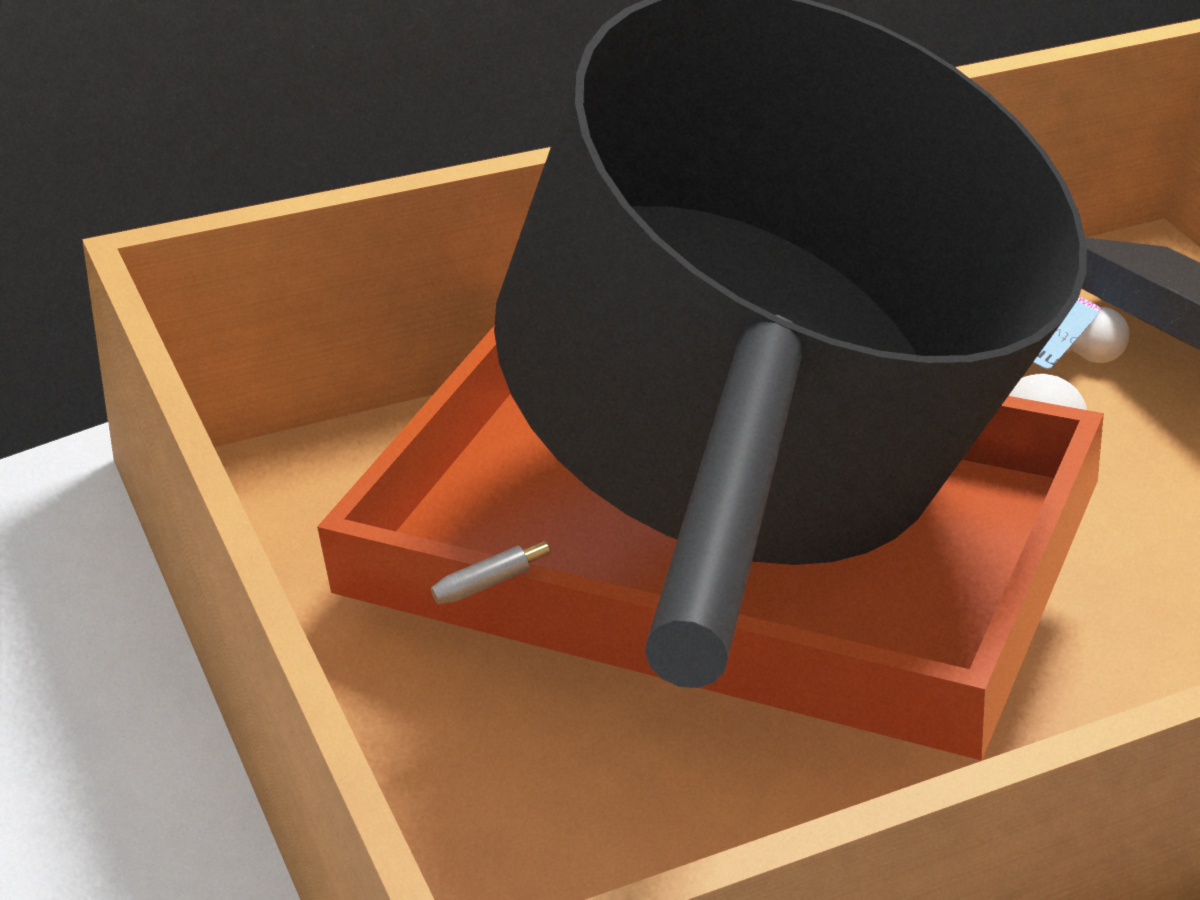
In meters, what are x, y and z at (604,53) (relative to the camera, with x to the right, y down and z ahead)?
(0.002, -0.148, 0.732)

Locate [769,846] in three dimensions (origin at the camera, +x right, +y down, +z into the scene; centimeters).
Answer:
(5.1, 11.9, 58.7)

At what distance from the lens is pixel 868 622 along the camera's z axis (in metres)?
0.758

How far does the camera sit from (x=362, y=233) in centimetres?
86.1

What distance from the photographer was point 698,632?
0.502m

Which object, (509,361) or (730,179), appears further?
(730,179)

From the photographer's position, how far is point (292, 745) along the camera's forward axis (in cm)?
65.0

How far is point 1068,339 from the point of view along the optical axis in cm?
95.5

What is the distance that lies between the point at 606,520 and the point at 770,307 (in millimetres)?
113

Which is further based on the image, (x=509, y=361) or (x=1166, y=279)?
(x=1166, y=279)

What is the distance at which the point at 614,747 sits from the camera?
770mm

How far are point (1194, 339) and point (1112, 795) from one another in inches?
13.35

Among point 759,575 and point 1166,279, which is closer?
point 759,575

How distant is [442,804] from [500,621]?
0.075 metres

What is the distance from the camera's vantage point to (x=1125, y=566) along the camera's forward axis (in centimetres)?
86.7

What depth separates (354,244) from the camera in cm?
86.3
